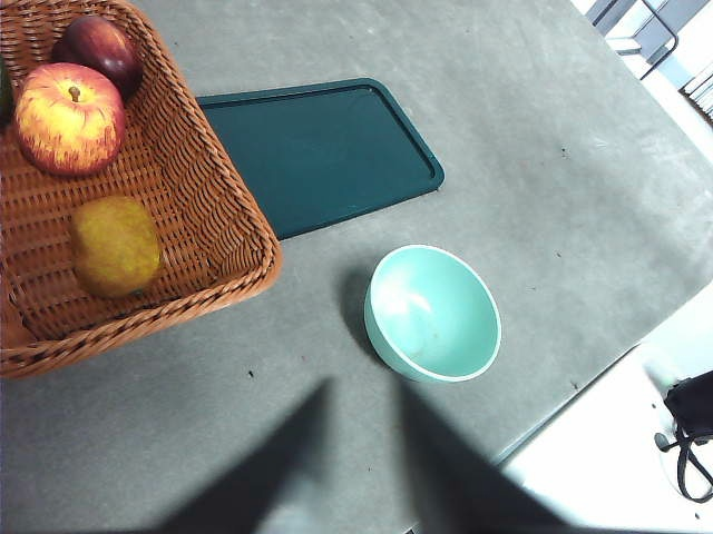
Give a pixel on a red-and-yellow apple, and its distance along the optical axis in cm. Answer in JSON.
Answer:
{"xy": [69, 117], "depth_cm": 33.4}

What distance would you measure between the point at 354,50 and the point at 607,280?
0.42 meters

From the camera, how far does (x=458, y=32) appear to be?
0.76 m

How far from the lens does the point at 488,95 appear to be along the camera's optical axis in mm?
706

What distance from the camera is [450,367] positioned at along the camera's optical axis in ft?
1.38

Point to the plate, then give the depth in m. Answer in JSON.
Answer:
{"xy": [318, 149], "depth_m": 0.516}

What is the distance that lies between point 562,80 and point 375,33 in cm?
33.7

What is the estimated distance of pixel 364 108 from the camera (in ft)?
1.90

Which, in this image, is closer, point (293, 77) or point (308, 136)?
point (308, 136)

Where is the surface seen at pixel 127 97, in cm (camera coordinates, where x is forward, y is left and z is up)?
(41.7, 19.5, 14.0)

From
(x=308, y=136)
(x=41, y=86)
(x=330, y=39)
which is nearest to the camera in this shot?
(x=41, y=86)

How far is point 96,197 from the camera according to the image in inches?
15.24

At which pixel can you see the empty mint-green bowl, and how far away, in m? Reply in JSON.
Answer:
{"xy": [433, 314], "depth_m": 0.467}

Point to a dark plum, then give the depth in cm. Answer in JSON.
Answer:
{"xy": [100, 49], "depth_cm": 37.8}

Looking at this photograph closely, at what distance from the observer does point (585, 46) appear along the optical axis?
0.92 meters

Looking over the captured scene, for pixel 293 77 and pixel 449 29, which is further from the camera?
pixel 449 29

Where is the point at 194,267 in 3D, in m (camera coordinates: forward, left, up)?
(0.393, 0.132, 0.000)

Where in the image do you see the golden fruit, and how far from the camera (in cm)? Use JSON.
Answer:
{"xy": [114, 245], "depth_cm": 32.4}

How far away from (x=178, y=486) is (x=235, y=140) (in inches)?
11.87

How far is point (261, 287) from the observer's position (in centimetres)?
34.9

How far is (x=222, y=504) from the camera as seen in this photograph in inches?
2.83

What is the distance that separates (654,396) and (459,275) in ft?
0.90
